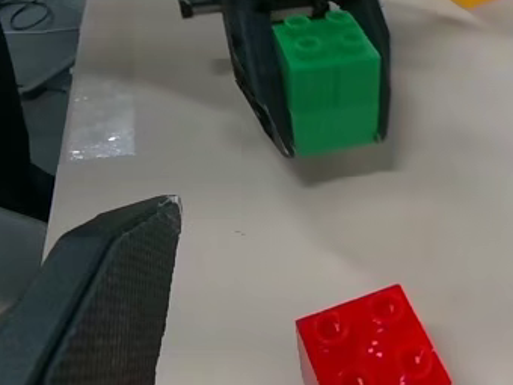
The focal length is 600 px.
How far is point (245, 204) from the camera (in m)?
0.216
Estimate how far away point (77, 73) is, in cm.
27.1
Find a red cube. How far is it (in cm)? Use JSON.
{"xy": [373, 372], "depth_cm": 14.2}
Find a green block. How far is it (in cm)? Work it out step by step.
Location: (329, 61)
Edge pixels: (322, 20), (346, 146)
Size in pixels = sqrt((346 - 322)^2 + (146 - 20)^2) = 128 px
Actual size ≈ 4.5 cm
Depth = focal length * actual size / size in pixels = 600 * 4.5 / 128 = 21.1 cm
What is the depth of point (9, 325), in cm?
6.1
